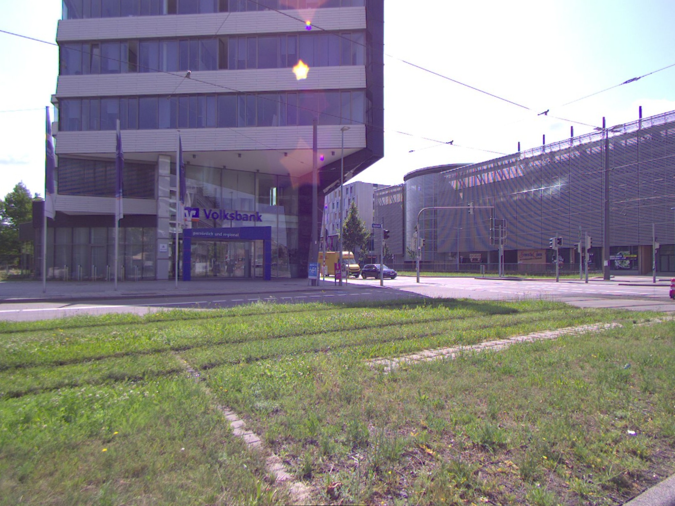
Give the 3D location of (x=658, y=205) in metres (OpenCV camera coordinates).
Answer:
(47.88, -6.81, 62.90)

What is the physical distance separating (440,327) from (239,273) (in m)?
30.1

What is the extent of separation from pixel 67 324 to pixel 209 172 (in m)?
24.6

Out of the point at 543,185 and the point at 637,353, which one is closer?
the point at 637,353

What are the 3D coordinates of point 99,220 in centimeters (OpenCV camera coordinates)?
(-1733, -230, 2993)

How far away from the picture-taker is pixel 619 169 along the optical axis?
221ft

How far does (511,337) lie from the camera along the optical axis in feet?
25.2

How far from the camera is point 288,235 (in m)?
37.0

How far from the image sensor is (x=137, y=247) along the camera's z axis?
3042 centimetres

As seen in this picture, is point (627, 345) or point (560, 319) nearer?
point (627, 345)

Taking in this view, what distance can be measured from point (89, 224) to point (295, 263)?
15.7 m

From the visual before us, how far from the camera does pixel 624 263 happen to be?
67316mm

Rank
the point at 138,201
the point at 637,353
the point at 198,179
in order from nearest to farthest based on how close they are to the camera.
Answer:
the point at 637,353, the point at 138,201, the point at 198,179

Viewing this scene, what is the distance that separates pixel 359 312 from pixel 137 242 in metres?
25.6

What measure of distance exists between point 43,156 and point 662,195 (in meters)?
75.9

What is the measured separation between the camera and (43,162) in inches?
623

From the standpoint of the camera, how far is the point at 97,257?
99.9 ft

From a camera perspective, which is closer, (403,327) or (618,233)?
(403,327)

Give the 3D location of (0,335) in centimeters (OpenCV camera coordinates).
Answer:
(-594, 140, 720)

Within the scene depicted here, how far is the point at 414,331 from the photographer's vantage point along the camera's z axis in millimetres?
7880

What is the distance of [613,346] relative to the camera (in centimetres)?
683

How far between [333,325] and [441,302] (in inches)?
233

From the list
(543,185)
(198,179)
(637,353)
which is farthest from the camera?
(543,185)
